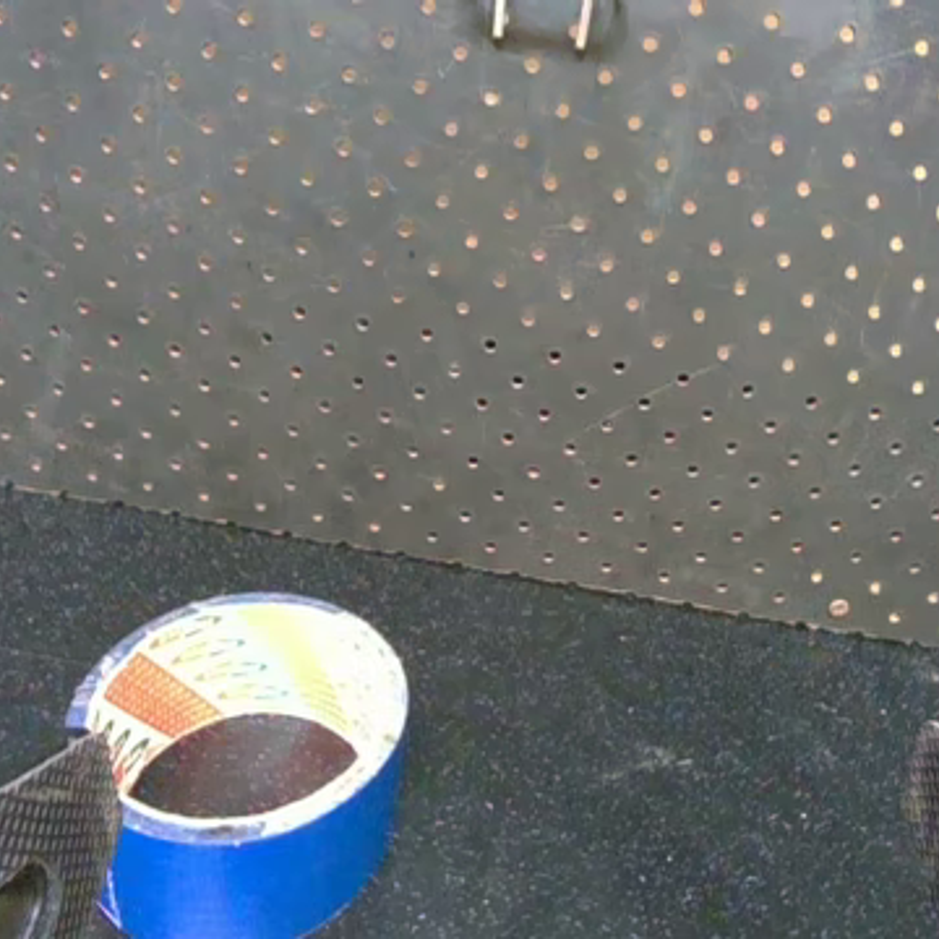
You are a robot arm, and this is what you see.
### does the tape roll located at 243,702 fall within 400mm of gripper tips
Yes.

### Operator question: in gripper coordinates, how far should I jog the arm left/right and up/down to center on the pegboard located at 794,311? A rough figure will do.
Right by 10cm, down by 2cm.

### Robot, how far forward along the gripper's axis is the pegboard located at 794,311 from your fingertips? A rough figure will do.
Roughly 24cm.

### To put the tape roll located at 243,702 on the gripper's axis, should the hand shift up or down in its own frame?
Down.

